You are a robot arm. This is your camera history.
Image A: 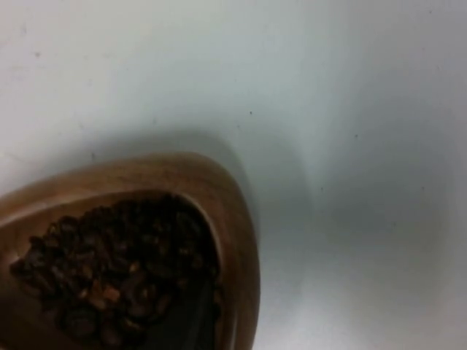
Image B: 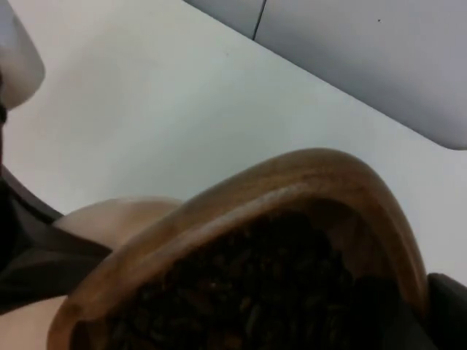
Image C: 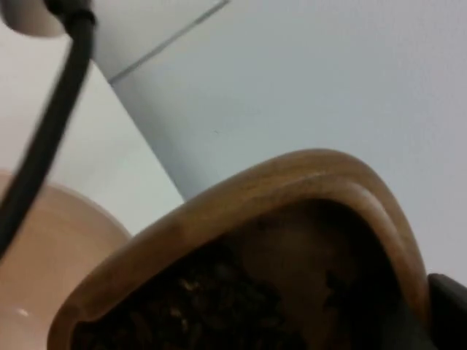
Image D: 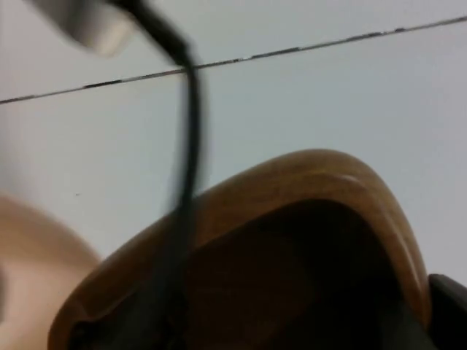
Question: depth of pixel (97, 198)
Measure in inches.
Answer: about 19.3 inches

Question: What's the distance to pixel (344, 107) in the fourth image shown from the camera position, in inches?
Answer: about 14.9 inches

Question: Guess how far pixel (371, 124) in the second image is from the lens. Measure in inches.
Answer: about 18.8 inches

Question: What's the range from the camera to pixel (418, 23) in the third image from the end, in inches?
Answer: about 16.0 inches

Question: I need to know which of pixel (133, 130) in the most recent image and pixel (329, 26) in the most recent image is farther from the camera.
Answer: pixel (133, 130) in the most recent image

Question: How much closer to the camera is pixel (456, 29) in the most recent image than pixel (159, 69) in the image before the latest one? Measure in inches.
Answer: 6.5 inches

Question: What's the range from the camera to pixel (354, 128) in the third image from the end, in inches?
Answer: about 18.7 inches

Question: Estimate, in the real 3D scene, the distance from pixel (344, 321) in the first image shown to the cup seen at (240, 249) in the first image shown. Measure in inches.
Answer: about 1.7 inches

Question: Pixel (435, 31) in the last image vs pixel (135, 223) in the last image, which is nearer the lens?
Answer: pixel (435, 31) in the last image

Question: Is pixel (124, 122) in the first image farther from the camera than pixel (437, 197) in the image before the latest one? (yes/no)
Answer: no

